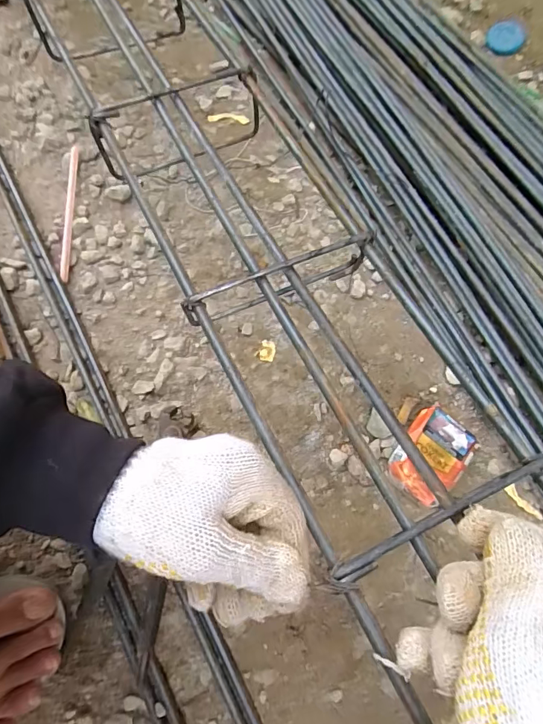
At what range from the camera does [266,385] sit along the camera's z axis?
46.6cm

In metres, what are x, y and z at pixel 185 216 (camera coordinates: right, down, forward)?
(-0.102, -0.173, 0.545)

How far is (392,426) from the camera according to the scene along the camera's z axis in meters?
0.27

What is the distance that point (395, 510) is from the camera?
25.1cm

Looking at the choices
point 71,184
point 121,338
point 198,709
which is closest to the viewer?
point 198,709

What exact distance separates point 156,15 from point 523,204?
0.60 metres

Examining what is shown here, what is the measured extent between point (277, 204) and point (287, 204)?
1.3cm

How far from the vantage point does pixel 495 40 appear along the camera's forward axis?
2.165 feet

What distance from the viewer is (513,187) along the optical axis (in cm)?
55.2

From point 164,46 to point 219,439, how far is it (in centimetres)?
62.9

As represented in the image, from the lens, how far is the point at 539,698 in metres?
0.15

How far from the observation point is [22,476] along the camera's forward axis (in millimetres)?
201

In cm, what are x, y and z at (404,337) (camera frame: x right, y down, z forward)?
(14.8, -2.7, 49.8)

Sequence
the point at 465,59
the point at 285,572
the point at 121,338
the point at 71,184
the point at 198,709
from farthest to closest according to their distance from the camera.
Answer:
the point at 465,59 → the point at 71,184 → the point at 121,338 → the point at 198,709 → the point at 285,572

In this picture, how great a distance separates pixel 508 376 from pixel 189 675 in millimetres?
419

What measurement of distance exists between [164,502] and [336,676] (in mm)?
281

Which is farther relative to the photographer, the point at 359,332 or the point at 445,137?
the point at 445,137

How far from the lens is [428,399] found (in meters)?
0.48

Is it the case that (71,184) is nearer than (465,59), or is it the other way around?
(71,184)

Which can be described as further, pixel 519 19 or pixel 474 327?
pixel 519 19

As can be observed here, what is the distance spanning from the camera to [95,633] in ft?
1.22

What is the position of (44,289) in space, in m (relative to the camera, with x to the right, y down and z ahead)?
(-0.247, -0.079, 0.500)

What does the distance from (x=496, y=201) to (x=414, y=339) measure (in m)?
0.20
